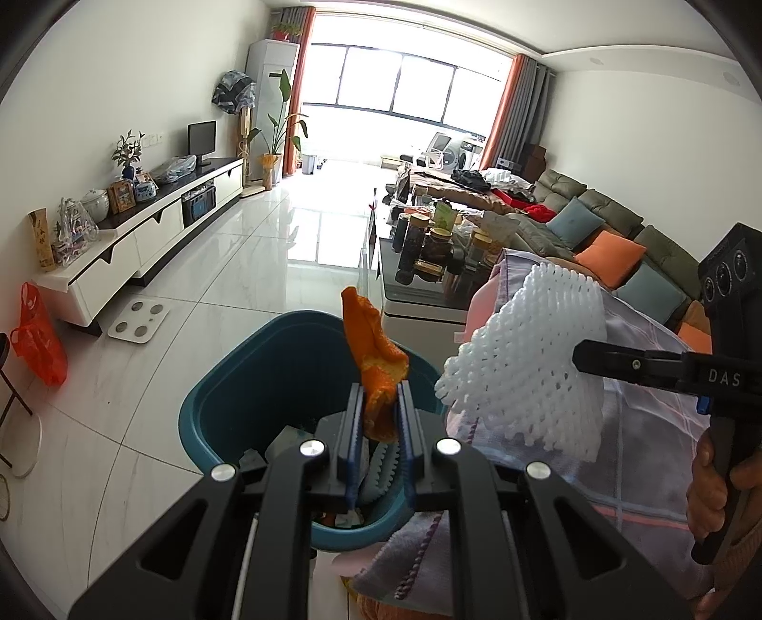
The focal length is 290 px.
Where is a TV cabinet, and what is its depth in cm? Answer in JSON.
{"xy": [142, 234], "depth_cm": 111.5}
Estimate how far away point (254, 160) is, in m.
2.552
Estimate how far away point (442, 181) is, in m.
2.391
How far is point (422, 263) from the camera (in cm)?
106.7
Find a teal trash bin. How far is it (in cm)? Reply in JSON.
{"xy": [229, 395], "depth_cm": 27.2}
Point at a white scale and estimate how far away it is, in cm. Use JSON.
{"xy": [137, 322], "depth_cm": 102.4}
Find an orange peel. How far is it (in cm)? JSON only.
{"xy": [375, 352], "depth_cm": 13.9}
